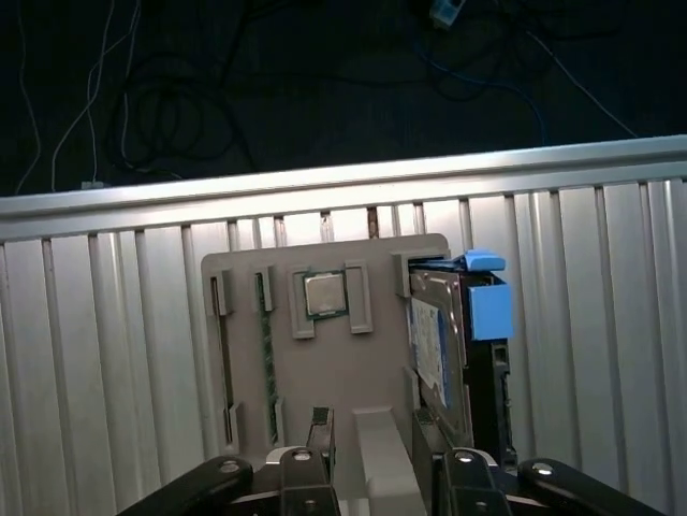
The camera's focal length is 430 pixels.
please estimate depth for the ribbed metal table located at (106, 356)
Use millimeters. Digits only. 361
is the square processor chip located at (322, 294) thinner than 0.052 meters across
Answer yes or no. Yes.
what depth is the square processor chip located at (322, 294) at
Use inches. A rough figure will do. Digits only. 14
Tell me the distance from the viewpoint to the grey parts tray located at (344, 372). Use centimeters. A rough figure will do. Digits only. 35
